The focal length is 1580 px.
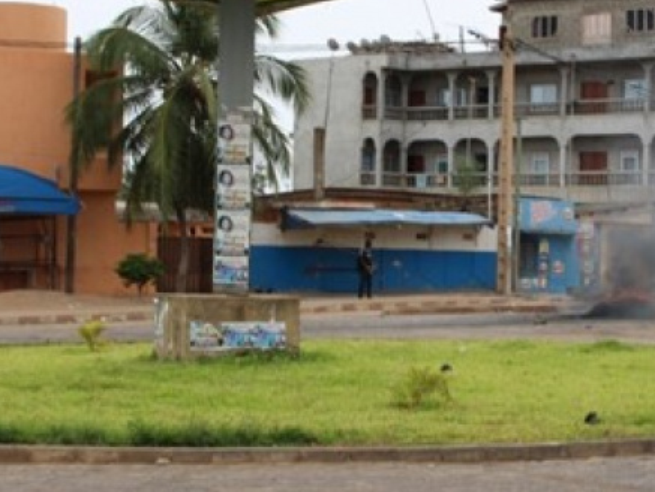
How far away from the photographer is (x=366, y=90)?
75830mm

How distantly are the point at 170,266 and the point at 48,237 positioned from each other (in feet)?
15.3

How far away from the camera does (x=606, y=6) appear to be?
69.9 meters

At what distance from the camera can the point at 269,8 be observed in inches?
1001

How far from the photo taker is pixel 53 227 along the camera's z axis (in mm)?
42290

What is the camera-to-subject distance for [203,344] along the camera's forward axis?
60.5 ft

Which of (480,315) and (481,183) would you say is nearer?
(480,315)

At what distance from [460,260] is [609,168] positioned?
22.4 m

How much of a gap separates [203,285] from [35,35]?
8926 mm

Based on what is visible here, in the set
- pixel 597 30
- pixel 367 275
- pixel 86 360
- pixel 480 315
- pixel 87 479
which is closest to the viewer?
pixel 87 479

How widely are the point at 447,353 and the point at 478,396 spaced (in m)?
5.30

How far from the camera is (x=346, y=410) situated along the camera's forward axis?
14.3 meters

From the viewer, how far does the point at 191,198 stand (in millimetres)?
41151

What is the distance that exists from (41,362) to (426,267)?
31056 millimetres

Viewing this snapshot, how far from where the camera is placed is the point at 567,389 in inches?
633

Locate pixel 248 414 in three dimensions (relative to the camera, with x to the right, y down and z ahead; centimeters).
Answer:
(-69, 147, 1391)

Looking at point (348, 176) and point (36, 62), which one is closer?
point (36, 62)

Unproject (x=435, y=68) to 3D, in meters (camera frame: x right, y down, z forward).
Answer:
(5.10, -8.40, 74.55)

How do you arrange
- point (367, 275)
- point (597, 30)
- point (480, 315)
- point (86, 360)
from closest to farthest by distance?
1. point (86, 360)
2. point (480, 315)
3. point (367, 275)
4. point (597, 30)

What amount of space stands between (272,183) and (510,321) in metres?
12.4

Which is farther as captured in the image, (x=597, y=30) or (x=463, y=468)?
(x=597, y=30)

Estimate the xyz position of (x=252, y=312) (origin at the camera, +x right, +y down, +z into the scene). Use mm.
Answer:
(-872, 778, 18609)

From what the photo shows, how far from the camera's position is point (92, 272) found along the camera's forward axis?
42836mm
